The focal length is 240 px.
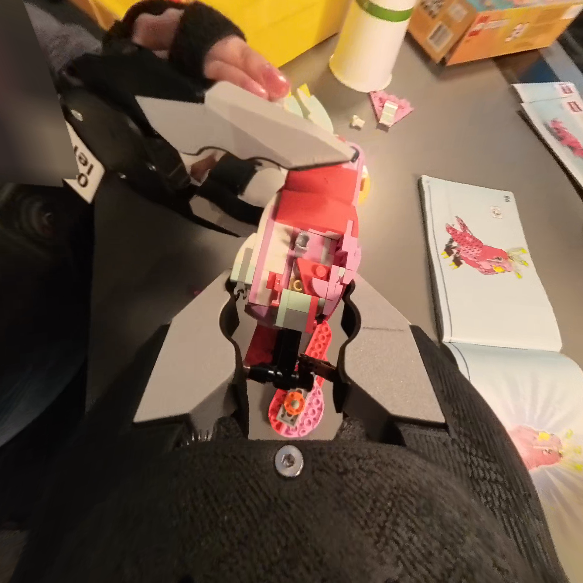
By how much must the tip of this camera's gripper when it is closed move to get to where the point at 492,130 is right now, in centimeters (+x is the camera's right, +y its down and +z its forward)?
(28.3, -21.3, 19.1)

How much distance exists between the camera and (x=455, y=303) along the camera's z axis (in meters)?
0.24

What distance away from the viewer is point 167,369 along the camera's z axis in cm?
7.4

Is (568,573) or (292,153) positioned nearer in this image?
(292,153)

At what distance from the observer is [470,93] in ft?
1.20

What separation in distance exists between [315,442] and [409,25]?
581 millimetres

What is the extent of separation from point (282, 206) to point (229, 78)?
6.0cm

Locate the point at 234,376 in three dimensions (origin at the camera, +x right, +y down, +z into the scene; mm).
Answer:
(-17, 25, 72)

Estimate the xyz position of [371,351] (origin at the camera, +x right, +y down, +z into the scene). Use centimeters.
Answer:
(2.6, 2.0, 8.0)

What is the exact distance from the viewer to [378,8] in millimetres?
266

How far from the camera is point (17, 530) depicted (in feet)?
0.91

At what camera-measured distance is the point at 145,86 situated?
10.7 cm

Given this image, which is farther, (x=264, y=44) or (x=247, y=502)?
(x=264, y=44)

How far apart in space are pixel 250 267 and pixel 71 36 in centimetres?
25.6

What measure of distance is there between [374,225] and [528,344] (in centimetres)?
19.1

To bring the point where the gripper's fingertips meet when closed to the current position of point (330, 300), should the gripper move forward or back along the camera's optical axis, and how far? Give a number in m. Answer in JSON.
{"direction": "back", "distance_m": 0.044}

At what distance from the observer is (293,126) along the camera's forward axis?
0.334ft

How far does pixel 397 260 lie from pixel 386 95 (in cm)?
24.1

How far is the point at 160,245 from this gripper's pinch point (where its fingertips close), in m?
0.14

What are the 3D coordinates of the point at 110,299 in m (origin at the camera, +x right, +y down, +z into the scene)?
(-0.151, 0.007, 0.205)

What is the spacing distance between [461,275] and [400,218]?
0.288ft

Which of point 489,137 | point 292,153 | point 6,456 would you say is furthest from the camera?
point 489,137

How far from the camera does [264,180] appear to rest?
17.8 cm

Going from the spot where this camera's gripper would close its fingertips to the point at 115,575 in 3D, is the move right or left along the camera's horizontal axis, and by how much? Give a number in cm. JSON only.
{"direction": "left", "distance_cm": 2.7}

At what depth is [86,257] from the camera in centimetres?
22.9

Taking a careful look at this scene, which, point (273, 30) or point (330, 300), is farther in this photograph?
point (273, 30)

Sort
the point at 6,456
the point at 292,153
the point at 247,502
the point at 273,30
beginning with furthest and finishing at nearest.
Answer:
the point at 273,30 → the point at 6,456 → the point at 292,153 → the point at 247,502
